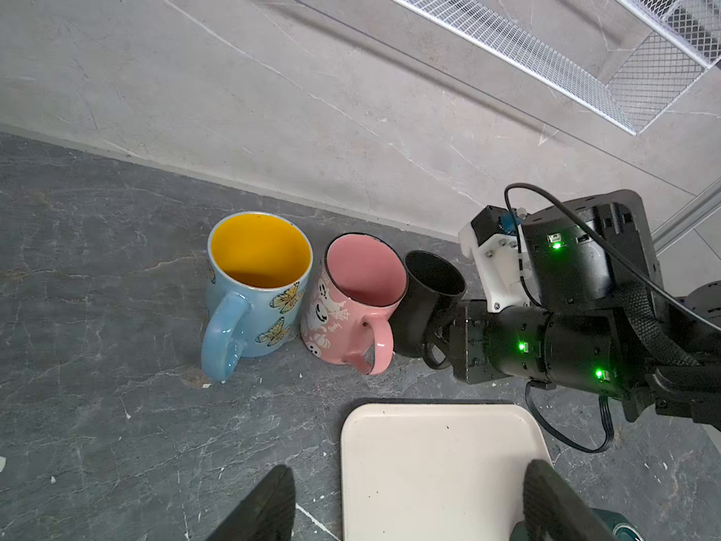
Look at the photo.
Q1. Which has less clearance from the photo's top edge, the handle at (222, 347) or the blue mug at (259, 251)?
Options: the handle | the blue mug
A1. the blue mug

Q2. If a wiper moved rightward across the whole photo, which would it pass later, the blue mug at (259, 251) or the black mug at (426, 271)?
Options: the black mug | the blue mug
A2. the black mug

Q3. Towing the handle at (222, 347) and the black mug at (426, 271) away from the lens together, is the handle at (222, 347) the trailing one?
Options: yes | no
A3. yes

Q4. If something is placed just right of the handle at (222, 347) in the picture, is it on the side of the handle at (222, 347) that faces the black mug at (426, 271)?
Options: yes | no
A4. yes

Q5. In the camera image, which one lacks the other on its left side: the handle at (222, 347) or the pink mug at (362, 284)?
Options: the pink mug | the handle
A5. the handle

